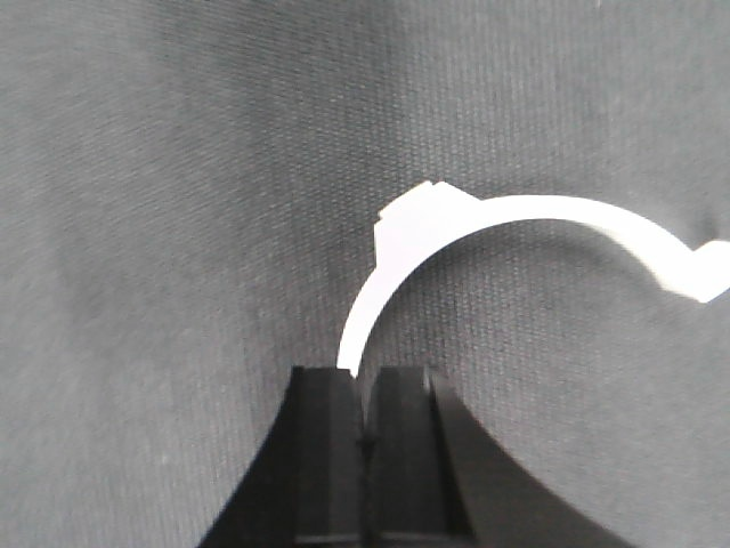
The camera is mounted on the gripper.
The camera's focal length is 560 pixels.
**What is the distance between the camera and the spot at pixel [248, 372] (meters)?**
Maybe 0.167 meters.

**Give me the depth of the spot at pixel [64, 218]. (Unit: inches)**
6.4 inches, roughly.

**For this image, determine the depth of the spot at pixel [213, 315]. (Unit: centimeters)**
Estimated at 16.6 centimeters.

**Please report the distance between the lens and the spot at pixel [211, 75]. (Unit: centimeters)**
Somewhere near 15.9 centimeters.

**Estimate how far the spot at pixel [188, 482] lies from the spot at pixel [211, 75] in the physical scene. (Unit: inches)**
Close to 4.7 inches.

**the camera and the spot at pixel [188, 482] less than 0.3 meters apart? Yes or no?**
yes

